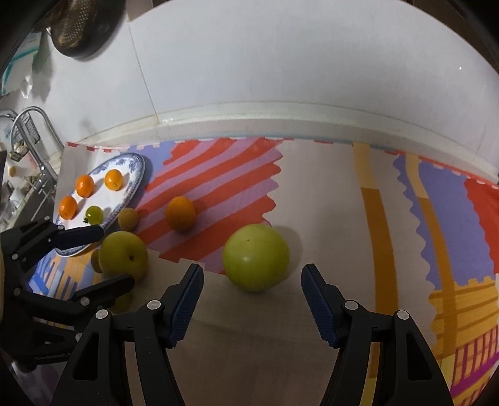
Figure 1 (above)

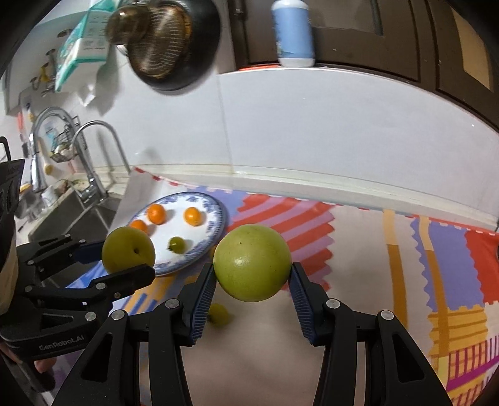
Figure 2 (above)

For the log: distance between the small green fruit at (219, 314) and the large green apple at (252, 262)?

My estimate is 0.130 metres.

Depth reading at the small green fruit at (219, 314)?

I'd estimate 0.189 metres.

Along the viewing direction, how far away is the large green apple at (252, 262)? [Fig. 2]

Close to 0.097 metres.

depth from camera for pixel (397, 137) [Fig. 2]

The depth is 0.226 metres.

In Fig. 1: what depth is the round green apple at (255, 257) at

Somewhere near 0.119 metres.

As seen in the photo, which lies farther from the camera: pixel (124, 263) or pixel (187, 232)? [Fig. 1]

I think pixel (187, 232).

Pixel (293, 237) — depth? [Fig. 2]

I'd say 0.299 metres.

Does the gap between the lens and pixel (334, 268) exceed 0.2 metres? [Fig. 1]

no

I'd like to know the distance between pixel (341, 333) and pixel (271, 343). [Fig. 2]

That's roughly 0.159 metres.

